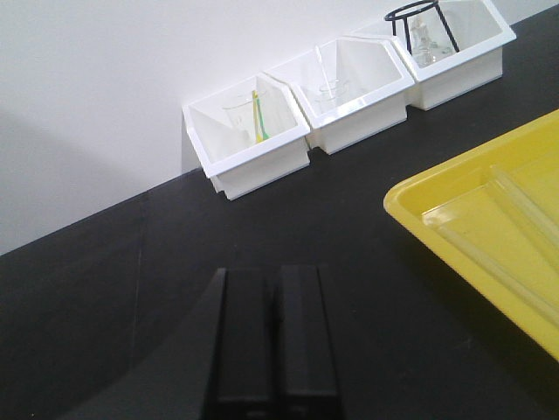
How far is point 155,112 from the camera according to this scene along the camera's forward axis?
753 mm

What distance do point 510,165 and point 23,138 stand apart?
0.71 meters

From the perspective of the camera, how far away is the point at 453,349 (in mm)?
281

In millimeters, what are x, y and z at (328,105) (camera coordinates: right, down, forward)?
(108, -160, 796)

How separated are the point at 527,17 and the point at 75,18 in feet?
2.72

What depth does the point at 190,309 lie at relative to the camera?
1.404ft

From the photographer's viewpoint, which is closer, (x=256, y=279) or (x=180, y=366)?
(x=180, y=366)

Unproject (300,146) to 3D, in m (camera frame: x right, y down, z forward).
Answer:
(0.042, -0.063, 0.603)

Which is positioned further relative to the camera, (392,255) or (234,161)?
(234,161)

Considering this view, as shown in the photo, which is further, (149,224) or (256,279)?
(149,224)

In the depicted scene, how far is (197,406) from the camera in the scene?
0.06 meters

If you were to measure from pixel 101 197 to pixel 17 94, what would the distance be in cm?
21.3

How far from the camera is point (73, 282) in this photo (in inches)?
22.68

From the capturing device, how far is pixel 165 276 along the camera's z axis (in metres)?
0.50

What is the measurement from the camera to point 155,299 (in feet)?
1.53

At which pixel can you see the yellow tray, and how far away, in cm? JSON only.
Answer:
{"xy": [410, 204], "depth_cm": 41.2}

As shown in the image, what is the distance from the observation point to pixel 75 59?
69.6cm

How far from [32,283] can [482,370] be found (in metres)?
0.59
